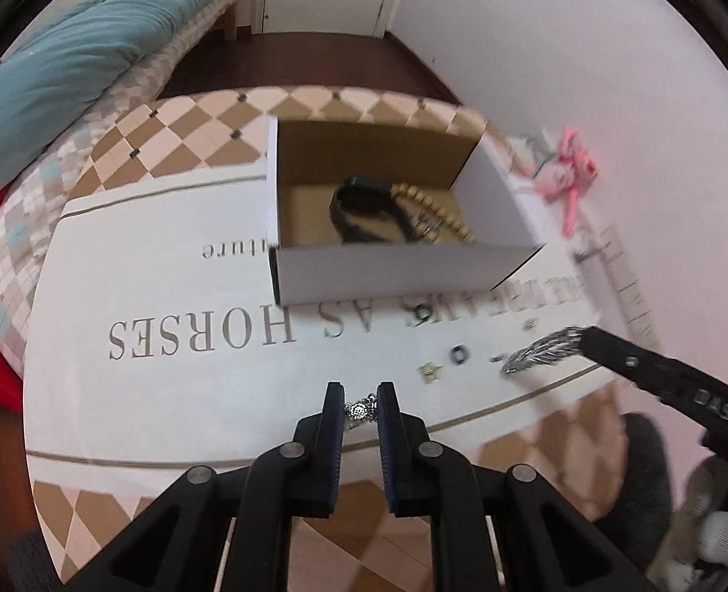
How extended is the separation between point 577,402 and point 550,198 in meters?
0.744

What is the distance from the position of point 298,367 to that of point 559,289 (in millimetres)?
266

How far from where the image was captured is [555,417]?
0.691 ft

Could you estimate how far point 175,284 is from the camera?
7.56 inches

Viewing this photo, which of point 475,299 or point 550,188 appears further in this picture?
point 550,188

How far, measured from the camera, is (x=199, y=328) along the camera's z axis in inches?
7.24

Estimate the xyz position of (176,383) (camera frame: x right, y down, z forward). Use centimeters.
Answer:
(-12.2, 5.5, 16.4)

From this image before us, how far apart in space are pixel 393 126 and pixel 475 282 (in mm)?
138

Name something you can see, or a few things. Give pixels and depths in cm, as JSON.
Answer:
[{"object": "box", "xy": [396, 272], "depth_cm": 18.8}]

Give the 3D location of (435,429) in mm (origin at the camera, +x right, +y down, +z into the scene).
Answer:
(49, 89, 189)

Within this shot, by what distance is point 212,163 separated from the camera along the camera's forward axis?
0.812 feet

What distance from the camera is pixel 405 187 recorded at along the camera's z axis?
265 mm

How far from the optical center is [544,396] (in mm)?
217

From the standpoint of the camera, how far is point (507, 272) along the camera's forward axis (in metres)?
0.218

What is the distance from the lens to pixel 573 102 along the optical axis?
62.0cm

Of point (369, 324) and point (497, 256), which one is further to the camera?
point (369, 324)

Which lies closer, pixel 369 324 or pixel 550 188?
pixel 369 324

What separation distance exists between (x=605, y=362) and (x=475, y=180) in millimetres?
189
